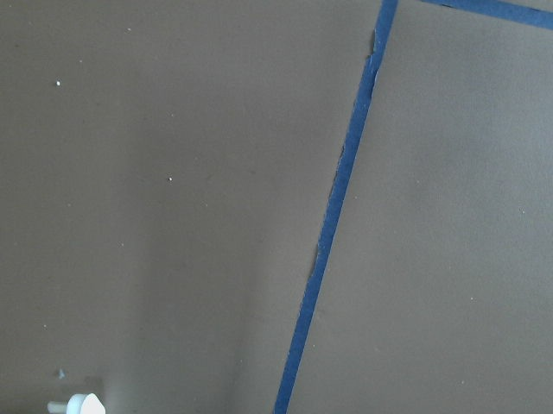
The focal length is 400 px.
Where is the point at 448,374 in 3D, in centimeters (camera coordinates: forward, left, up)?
(28.9, -12.4, -12.3)

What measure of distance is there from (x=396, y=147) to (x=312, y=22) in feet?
0.329

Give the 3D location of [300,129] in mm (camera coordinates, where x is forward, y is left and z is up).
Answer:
(275, -16, 52)

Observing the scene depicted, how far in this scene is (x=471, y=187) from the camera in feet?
0.884

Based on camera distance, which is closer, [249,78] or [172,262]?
[249,78]

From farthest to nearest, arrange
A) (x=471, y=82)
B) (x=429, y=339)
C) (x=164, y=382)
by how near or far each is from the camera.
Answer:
(x=164, y=382) > (x=429, y=339) > (x=471, y=82)

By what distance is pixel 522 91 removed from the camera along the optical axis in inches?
10.16

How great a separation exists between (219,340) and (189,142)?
150 mm

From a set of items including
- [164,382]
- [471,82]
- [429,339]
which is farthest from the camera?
[164,382]

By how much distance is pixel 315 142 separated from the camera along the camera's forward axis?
0.904 feet

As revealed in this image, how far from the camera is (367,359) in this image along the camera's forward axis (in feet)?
0.962

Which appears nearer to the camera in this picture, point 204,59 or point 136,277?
point 204,59

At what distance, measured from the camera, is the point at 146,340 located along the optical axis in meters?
0.308

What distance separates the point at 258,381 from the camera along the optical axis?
30.4 centimetres

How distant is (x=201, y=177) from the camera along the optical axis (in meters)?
0.287

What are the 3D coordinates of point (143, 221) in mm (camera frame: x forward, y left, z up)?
(295, 98, -12)

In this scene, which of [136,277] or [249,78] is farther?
[136,277]

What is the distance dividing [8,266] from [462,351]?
35.0cm

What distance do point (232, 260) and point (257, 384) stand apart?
0.324 ft

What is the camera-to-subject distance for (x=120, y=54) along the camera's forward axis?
281 millimetres

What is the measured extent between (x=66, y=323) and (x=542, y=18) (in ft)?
1.314

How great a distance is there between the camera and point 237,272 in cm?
29.4

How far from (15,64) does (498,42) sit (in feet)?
1.098
